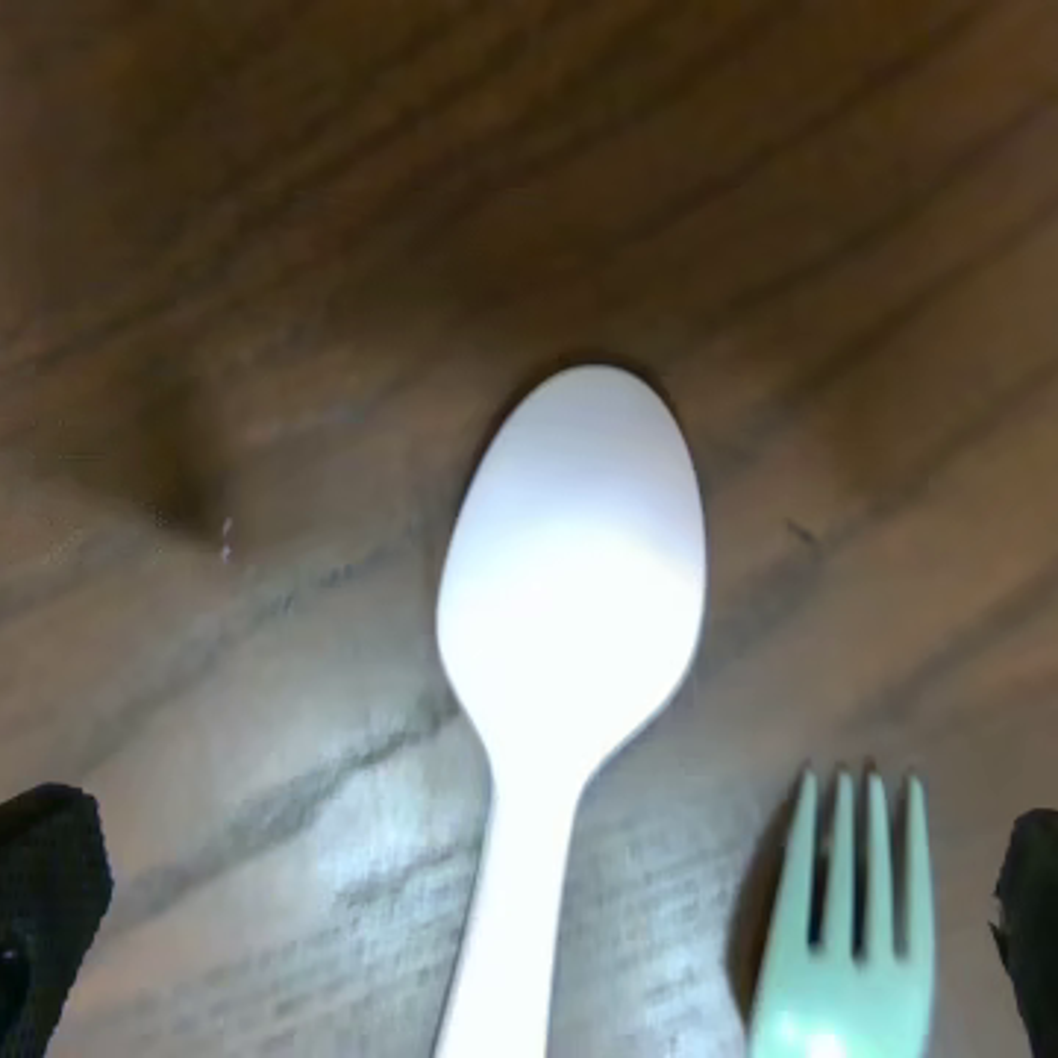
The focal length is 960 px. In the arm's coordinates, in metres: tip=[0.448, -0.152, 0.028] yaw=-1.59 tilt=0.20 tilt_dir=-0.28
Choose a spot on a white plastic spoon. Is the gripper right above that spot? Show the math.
White plastic spoon: pixel (568, 615)
Where the gripper would land: (531, 730)
Offset right in the picture: about 0.005 m
Offset up in the picture: about 0.017 m
Picture right, in the arm's axes = (cos(yaw), sin(yaw)) = (cos(-1.59), sin(-1.59)) = (-0.019, -1.000)
Picture up, in the arm's axes = (-sin(yaw), cos(yaw)) = (1.000, -0.019)
Move = offset right * picture right + offset up * picture up = 0.005 * (-0.019, -1.000) + 0.017 * (1.000, -0.019) = (0.017, -0.005) m
New position = tip + move = (0.448, -0.152) + (0.017, -0.005) = (0.465, -0.157) m
Distance to move = sqrt(0.017^2 + (-0.005)^2) = 0.018 m
Lined up (within 0.02 m)? 0.018 < 0.02, so yes
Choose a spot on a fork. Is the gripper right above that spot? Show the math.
Fork: pixel (841, 997)
Where the gripper would land: (531, 730)
Offset right in the picture: about 0.044 m
Offset up in the picture: about -0.040 m
Picture right, in the arm's axes = (cos(yaw), sin(yaw)) = (cos(-1.59), sin(-1.59)) = (-0.019, -1.000)
Picture up, in the arm's axes = (-sin(yaw), cos(yaw)) = (1.000, -0.019)
Move = offset right * picture right + offset up * picture up = 0.044 * (-0.019, -1.000) + (-0.040) * (1.000, -0.019) = (-0.041, -0.043) m
New position = tip + move = (0.448, -0.152) + (-0.041, -0.043) = (0.407, -0.195) m
Distance to move = sqrt((-0.041)^2 + (-0.043)^2) = 0.059 m
Lined up (within 0.02 m)? 0.059 >= 0.02, so no
